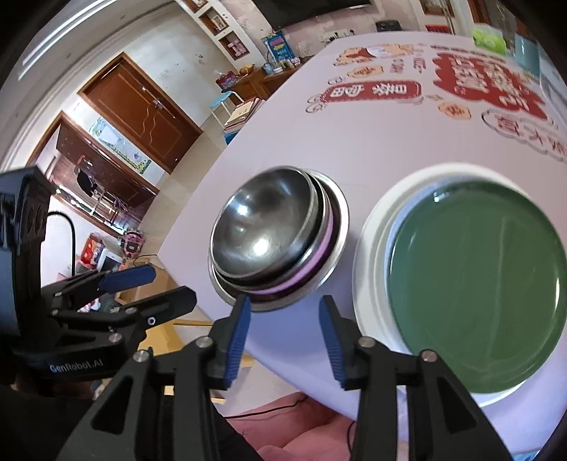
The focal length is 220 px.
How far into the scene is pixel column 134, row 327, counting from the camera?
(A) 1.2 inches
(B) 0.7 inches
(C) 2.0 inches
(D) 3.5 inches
D
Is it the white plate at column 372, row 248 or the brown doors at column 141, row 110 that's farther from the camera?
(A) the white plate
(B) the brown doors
B
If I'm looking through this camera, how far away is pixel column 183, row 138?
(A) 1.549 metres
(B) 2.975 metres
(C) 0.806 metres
B
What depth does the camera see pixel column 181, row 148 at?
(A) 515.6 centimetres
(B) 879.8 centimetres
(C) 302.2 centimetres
C
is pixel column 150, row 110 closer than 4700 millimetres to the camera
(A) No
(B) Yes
B
